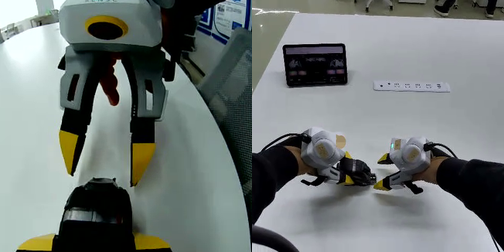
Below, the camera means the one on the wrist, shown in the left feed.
> what depth is point (28,149) at
I need it in mm.
Approx. 211 millimetres.
> what depth is point (57,111) at
I need it in mm.
Approx. 276 millimetres.
> what depth is point (56,215) at
I need it in mm.
Approx. 148 millimetres.
> what depth is point (74,68) at
I need it in mm.
Approx. 144 millimetres.
